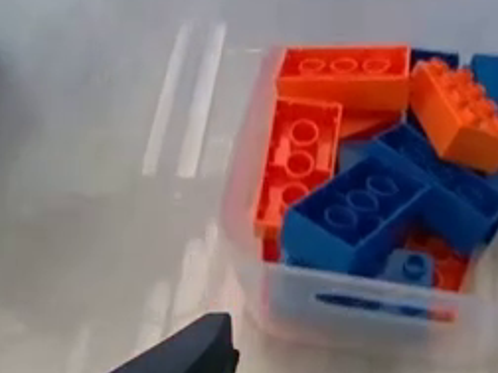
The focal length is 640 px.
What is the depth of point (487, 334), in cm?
30.7
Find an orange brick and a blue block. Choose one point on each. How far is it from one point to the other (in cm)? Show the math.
Orange brick: at (465, 125), depth: about 28.5 cm
Blue block: at (469, 202), depth: about 27.9 cm
Difference across the image: about 3.5 cm
Depth difference = 28.5 - 27.9 = 0.6 cm
Straight-line distance = sqrt(difference across the image^2 + depth difference^2) = sqrt(3.5^2 + 0.6^2) = 3.6 cm
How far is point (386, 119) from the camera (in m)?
0.314
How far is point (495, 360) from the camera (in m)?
0.302
